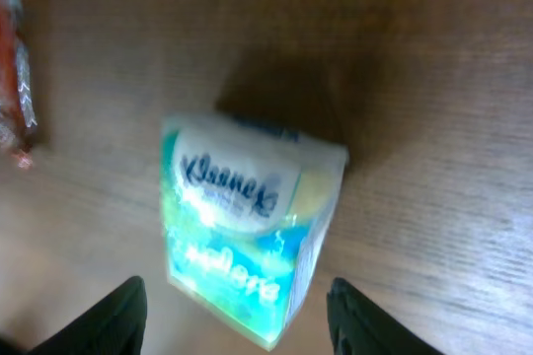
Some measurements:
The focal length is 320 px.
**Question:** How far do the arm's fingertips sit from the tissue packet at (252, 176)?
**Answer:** Close to 3.7cm.

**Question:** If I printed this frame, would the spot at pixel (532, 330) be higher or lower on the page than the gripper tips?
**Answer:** In the frame, the spot at pixel (532, 330) appears lower than the gripper tips.

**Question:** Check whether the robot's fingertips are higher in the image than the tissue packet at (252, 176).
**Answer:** No.

